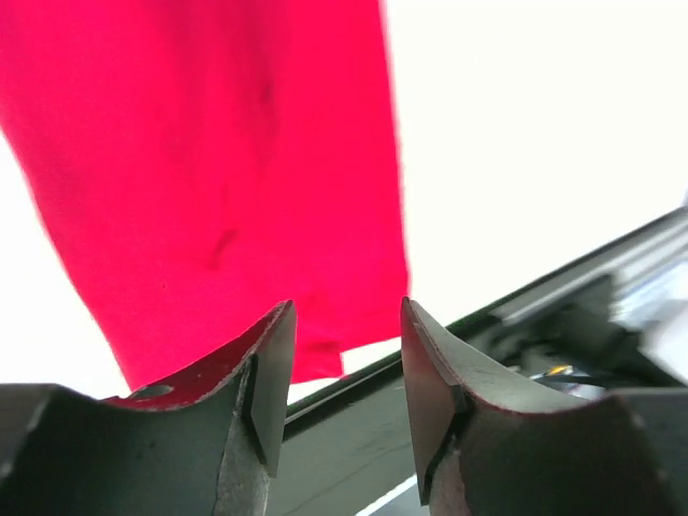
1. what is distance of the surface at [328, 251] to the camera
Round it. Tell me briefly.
About 0.28 m from the camera.
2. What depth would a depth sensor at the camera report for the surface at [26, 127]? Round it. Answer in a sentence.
It's 0.18 m away.
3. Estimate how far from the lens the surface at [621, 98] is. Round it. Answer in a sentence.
I'd say 0.41 m.
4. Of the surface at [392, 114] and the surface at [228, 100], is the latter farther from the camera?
no
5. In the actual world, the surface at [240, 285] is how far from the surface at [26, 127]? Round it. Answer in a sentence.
My estimate is 0.13 m.
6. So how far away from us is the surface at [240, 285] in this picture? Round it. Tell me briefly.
Approximately 0.26 m.
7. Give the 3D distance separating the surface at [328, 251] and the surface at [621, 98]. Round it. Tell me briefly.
Straight line: 0.35 m.
